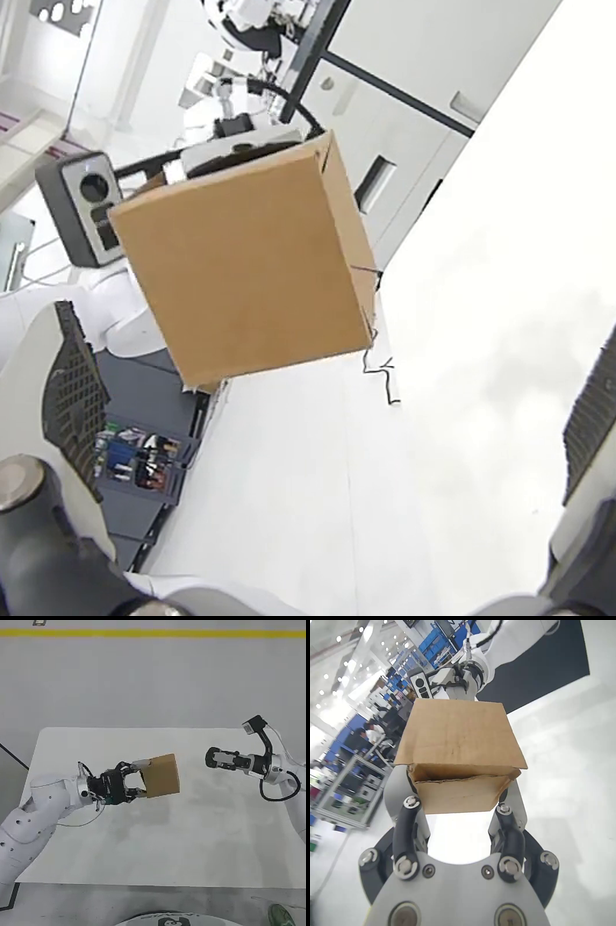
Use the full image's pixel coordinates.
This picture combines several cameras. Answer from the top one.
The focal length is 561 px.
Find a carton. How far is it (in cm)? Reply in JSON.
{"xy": [242, 272], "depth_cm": 20.6}
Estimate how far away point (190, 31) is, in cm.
584.9
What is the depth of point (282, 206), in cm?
19.8
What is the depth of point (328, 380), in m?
3.021
